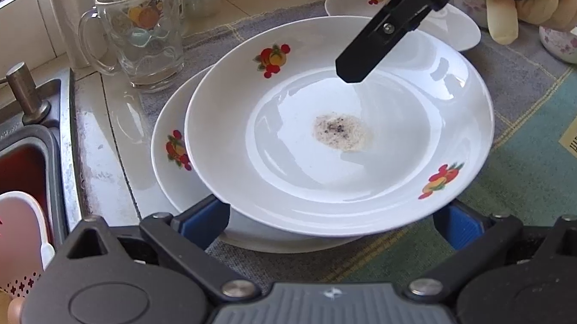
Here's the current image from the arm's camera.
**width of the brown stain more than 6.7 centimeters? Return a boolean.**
False

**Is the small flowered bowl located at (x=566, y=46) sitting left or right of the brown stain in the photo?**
Right

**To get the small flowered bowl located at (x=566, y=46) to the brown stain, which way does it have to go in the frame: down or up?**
Down

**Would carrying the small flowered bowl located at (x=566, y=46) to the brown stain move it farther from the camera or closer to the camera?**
Closer

